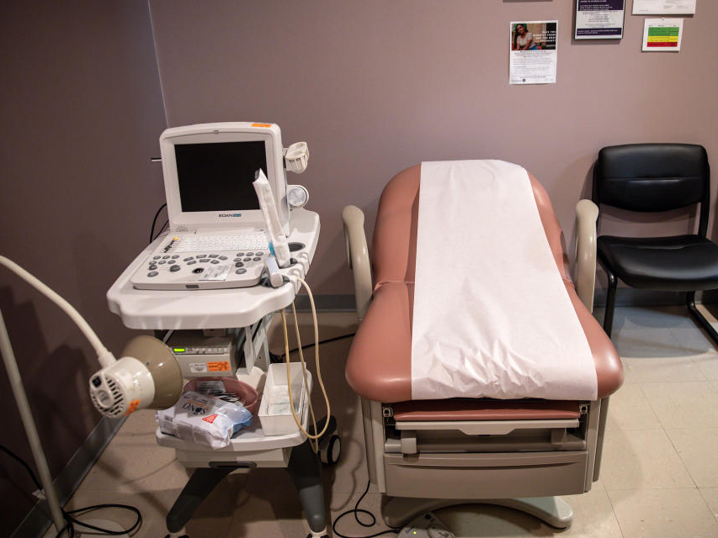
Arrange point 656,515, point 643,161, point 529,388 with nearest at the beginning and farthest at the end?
point 529,388 < point 656,515 < point 643,161

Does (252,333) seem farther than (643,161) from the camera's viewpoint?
No

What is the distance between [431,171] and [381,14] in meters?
0.72

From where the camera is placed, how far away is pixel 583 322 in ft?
5.16

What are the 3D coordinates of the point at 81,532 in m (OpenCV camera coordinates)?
(-0.80, 0.76, 1.70)

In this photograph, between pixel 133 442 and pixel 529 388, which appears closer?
pixel 529 388

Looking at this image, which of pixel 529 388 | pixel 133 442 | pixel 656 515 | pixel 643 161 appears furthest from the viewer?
pixel 643 161

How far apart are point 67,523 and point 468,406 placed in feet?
3.94

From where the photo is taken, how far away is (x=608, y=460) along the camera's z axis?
186cm

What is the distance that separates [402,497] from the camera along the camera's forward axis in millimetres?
1660

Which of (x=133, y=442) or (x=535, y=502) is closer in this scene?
(x=535, y=502)

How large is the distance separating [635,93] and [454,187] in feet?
3.20

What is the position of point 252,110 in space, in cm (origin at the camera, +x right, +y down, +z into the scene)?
(-46, -68, 255)

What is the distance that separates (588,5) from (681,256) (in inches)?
40.6

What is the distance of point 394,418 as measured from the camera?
1438 millimetres

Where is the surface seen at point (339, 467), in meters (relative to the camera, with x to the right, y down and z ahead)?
(-0.06, 0.64, 1.91)

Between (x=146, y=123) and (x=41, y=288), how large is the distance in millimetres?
1358

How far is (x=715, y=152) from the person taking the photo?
2.49m

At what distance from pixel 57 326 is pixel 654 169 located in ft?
7.59

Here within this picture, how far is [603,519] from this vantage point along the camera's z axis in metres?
1.66

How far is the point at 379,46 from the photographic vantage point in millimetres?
2415

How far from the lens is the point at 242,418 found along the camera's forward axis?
1.51 meters

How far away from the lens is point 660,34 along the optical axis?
2.33 meters
